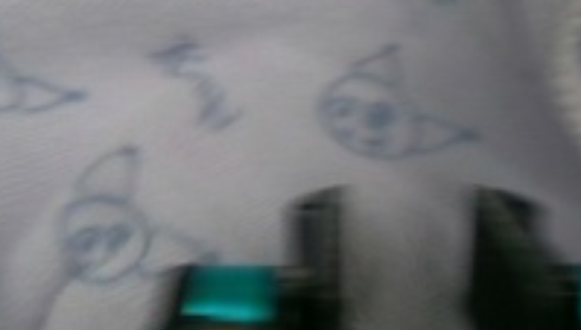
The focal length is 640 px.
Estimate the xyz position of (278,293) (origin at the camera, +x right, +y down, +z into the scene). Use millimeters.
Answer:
(-1, 15, 75)

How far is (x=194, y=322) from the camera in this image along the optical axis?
0.239 ft

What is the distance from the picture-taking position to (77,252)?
0.108m

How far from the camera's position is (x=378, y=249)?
9.9 centimetres

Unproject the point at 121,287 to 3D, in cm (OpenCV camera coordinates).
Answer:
(-2.7, 2.0, 10.3)

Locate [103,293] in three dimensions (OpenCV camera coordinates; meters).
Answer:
(-0.029, 0.021, 0.102)

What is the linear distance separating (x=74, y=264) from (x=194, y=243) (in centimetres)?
2.0

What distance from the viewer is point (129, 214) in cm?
11.2

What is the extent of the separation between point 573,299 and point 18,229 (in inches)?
3.54

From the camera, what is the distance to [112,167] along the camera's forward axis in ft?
0.391

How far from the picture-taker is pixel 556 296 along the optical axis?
0.232 ft

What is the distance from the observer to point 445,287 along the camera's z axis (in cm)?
9.3

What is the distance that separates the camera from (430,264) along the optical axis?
3.78 inches

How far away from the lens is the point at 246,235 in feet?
0.342
